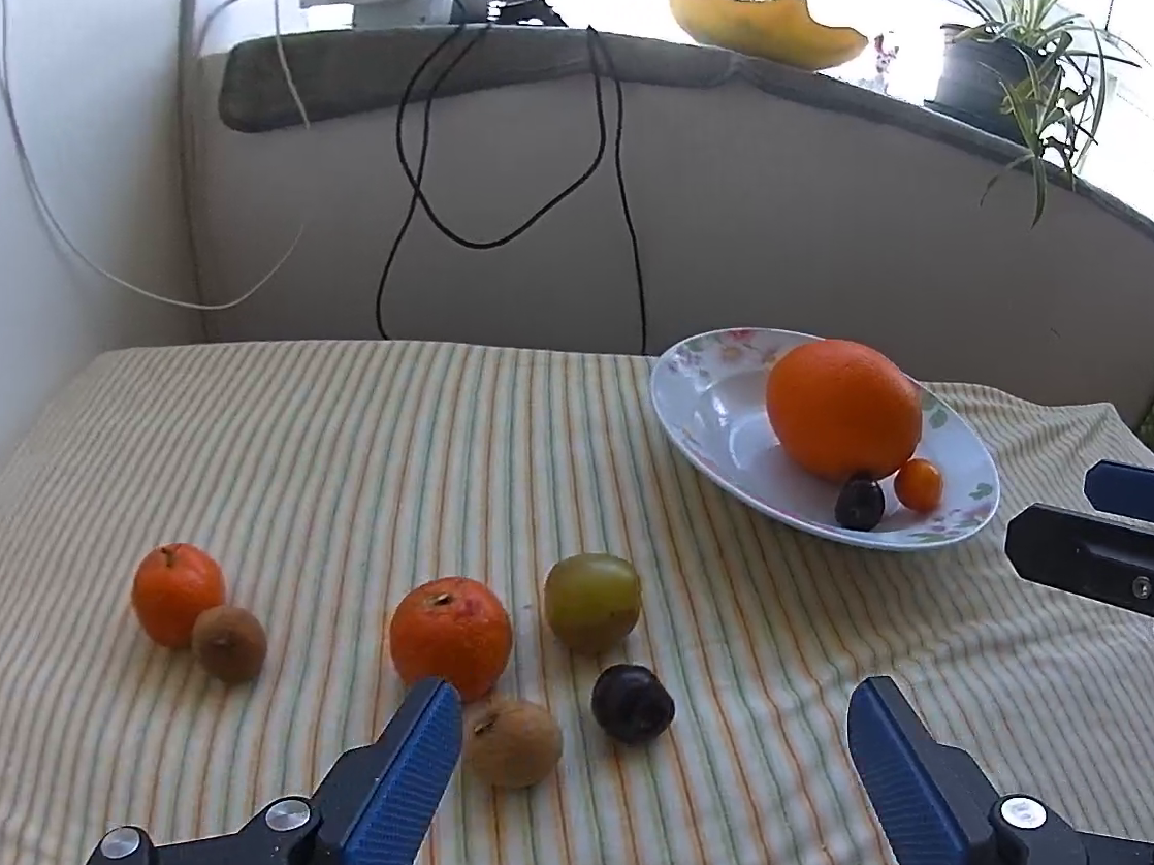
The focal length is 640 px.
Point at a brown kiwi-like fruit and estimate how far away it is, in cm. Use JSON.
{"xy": [514, 741], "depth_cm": 15.5}
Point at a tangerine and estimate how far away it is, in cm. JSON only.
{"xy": [449, 638], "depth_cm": 17.0}
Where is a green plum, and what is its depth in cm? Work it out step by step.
Position in the image: (594, 602)
Endpoints: (592, 553), (592, 657)
Size in pixels = 657 - 553 = 104 px
True size ≈ 3.3 cm
Distance from the camera = focal length × true size / size in pixels = 640 × 3.3 / 104 = 20.3 cm
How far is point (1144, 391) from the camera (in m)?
0.684
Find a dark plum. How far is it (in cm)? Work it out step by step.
Position in the image: (633, 702)
Endpoints: (599, 727), (660, 682)
Size in pixels = √((660 - 599)² + (727 - 682)²) = 76 px
True size ≈ 2.2 cm
Distance from the camera = focal length × true size / size in pixels = 640 × 2.2 / 76 = 18.5 cm
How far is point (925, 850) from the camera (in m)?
0.074
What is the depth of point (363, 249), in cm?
45.2
